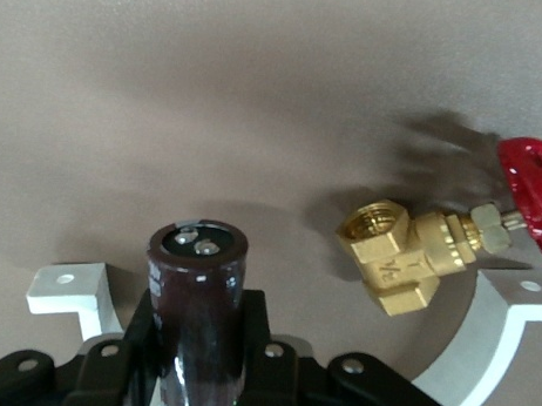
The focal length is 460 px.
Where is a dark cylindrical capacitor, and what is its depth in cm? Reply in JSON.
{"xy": [196, 325], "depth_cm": 12.7}
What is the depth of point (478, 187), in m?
0.171
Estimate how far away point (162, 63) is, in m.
0.160
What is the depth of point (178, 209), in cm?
17.7
